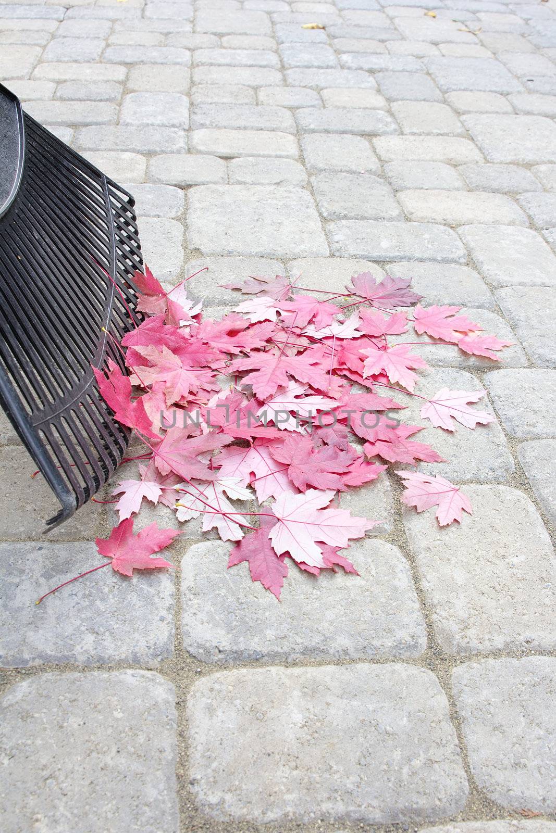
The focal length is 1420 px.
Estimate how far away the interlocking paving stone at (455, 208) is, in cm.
154.9
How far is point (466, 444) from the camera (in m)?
1.183
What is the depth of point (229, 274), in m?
1.374
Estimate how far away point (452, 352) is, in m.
1.289
